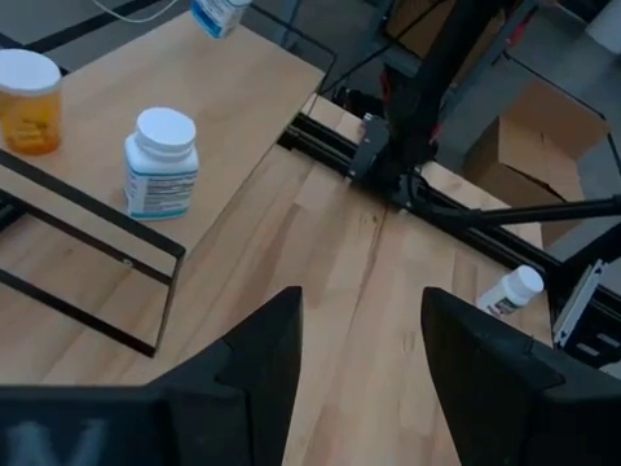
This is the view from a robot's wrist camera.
If the arm must stay on the far side of the round white cap seen at column 21, row 71 from the white bottle seen at column 162, row 154, which side of the round white cap seen at column 21, row 71 should it be on, left or right?
Answer:
left
Measuring how far the white bottle seen at column 162, row 154 is from the round white cap seen at column 21, row 71, with the tape's end hooked on the white bottle seen at column 162, row 154, which way does the tape run across the photo: left or right?
Answer:
left
